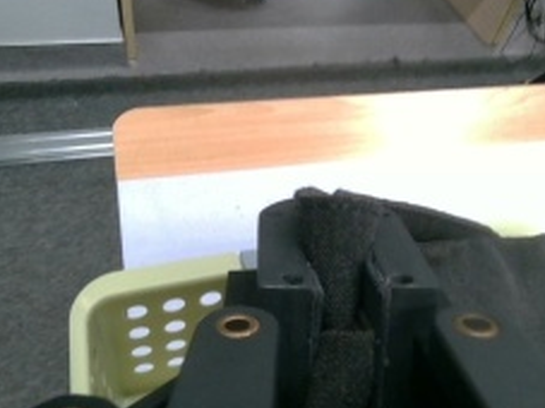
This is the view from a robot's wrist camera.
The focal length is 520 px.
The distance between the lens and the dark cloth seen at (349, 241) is 9.5 centimeters.
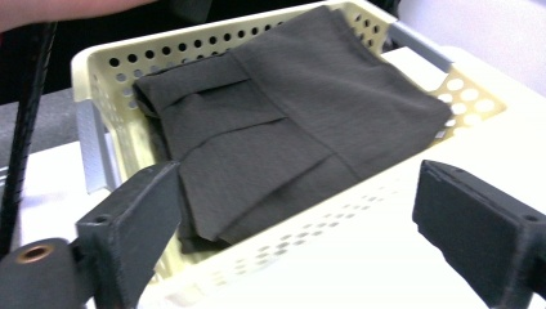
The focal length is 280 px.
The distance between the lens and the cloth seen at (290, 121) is 22.3 centimeters.
